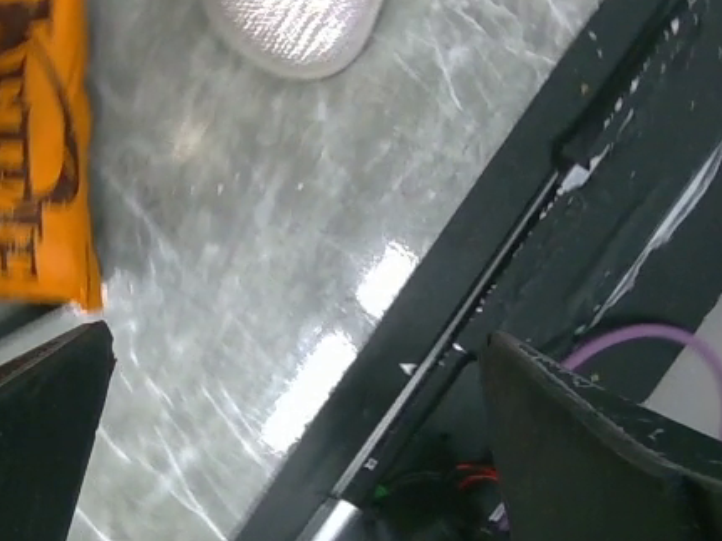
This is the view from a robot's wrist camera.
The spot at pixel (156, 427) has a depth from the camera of 380 mm.
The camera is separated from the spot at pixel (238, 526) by 397 mm.
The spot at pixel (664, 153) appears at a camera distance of 379 mm.
